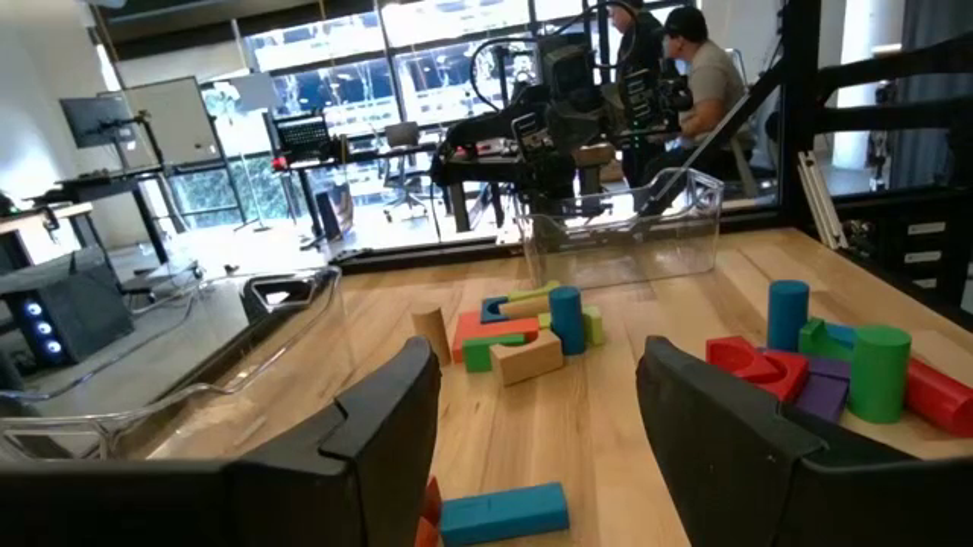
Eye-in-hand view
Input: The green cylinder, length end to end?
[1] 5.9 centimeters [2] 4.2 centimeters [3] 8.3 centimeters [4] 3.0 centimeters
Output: 1
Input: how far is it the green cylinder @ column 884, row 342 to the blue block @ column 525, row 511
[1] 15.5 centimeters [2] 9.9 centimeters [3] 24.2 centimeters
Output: 3
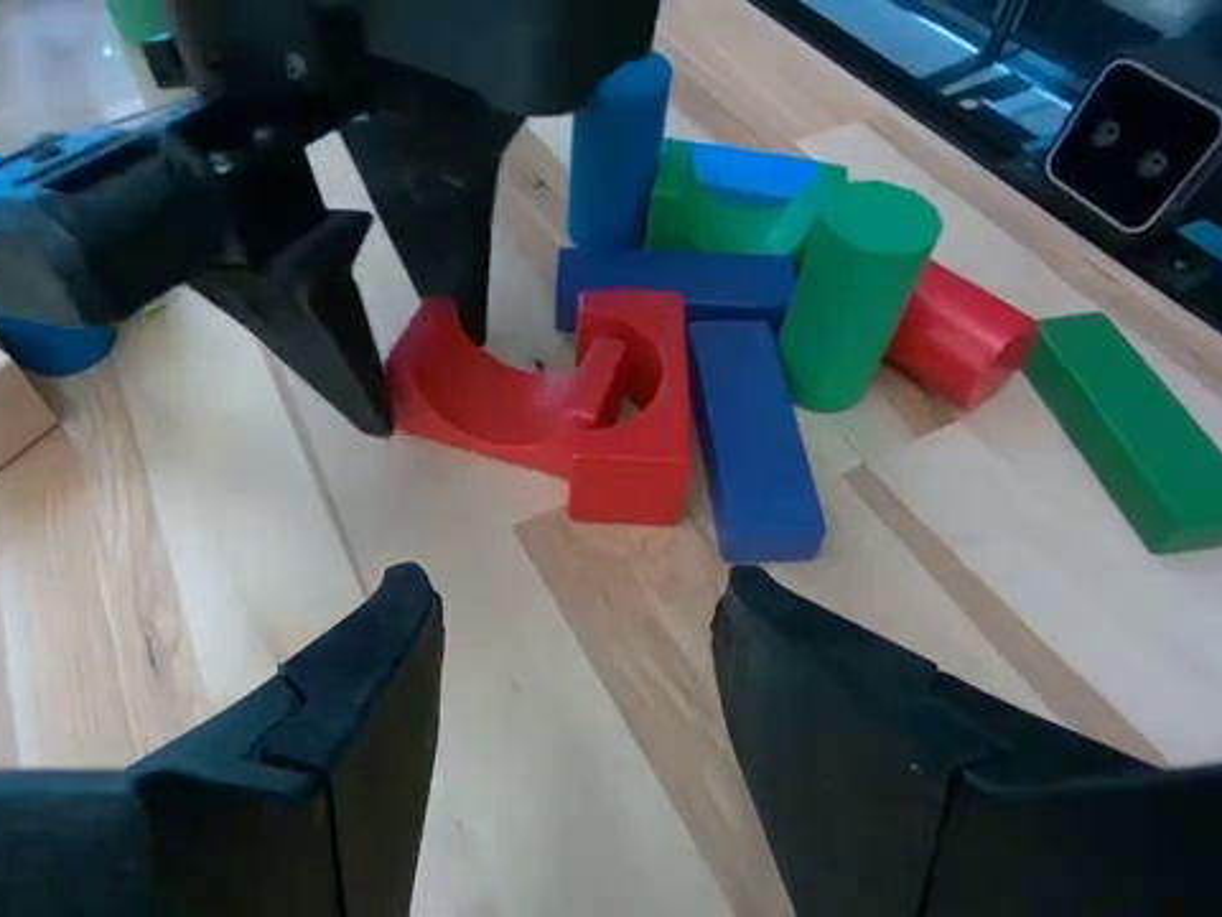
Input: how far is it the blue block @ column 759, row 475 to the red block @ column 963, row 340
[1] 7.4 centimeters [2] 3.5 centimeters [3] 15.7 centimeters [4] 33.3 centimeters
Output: 1
